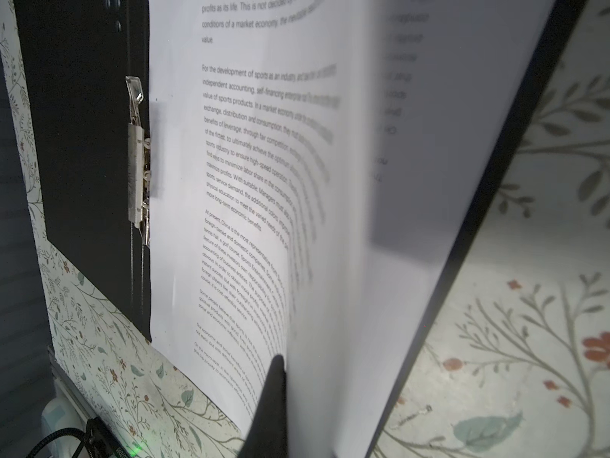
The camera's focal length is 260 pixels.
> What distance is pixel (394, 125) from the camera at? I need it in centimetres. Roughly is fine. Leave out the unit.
11
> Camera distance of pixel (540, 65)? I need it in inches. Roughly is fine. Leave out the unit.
4
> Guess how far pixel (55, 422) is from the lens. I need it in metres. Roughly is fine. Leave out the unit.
0.44
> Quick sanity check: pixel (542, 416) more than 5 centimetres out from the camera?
yes
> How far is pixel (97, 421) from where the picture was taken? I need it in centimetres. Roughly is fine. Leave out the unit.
41
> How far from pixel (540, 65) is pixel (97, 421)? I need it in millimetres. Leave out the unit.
643
